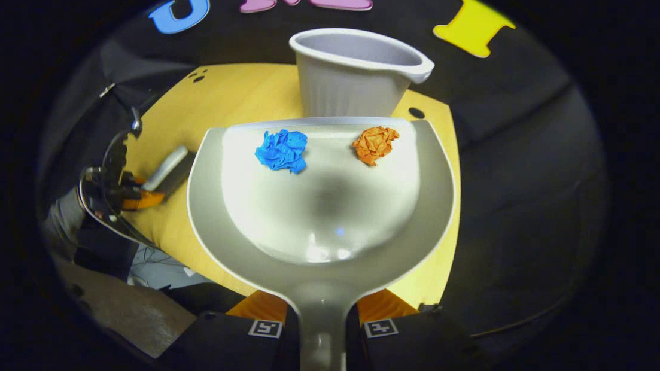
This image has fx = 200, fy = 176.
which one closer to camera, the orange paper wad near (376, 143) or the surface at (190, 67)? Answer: The orange paper wad near (376, 143)
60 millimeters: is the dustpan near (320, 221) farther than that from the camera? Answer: Yes
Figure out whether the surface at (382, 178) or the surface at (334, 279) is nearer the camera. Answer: The surface at (334, 279)
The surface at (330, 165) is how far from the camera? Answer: 170 millimeters
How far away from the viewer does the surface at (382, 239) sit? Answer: 145 millimeters
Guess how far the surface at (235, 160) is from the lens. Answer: 165 millimeters
